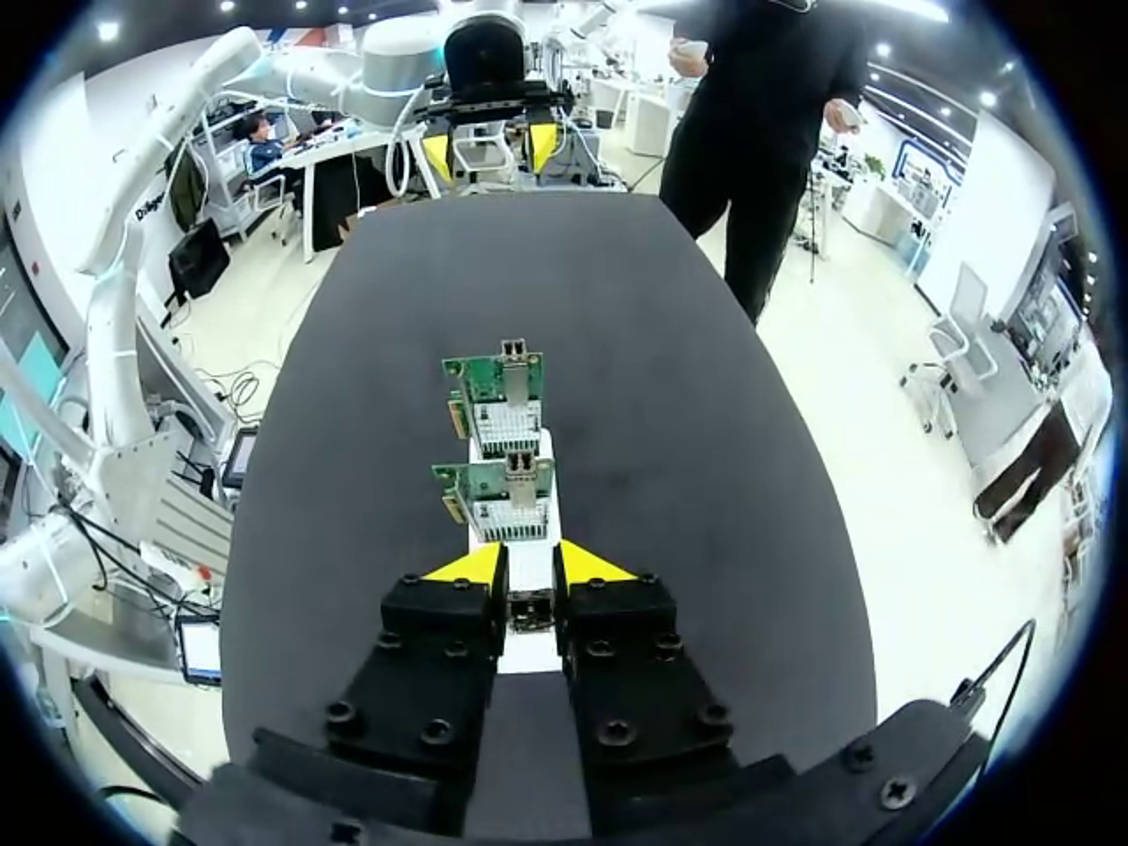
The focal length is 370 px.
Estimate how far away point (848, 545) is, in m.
0.28
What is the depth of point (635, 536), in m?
0.31
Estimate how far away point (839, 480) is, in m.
1.14
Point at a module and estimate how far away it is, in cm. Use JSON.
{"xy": [496, 406], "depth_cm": 27.2}
